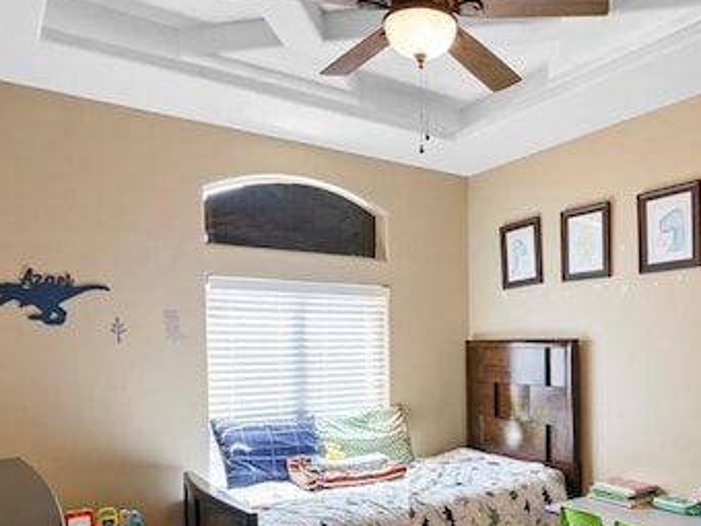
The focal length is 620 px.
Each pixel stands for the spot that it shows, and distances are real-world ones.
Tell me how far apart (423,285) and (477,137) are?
1.12 m

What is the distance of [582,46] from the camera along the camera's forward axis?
2.99m

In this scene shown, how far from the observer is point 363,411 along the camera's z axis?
4093 mm

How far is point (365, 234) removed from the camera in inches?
170

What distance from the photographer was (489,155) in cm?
419

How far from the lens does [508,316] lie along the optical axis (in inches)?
166

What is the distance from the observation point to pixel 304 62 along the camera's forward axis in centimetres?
328

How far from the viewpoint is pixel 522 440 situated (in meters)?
3.88

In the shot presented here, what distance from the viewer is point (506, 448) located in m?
4.01

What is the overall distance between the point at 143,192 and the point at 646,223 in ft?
8.86

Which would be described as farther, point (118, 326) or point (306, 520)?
point (118, 326)

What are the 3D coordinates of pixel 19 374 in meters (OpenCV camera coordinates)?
(-1.54, 0.55, 3.17)

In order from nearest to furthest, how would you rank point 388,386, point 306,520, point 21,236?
point 306,520
point 21,236
point 388,386

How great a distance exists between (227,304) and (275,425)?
771 mm

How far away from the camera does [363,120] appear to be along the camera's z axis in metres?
3.62

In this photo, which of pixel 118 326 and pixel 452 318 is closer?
pixel 118 326

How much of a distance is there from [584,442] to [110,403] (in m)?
2.64

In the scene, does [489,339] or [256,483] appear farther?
[489,339]

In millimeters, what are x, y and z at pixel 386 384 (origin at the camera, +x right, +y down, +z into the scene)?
(259, 835, 4182)

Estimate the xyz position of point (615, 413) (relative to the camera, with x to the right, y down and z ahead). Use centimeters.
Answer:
(153, 86, 333)

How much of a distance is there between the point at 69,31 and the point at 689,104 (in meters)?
2.89

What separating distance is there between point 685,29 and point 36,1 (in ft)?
8.26

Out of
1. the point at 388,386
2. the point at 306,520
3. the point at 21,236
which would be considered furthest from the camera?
the point at 388,386
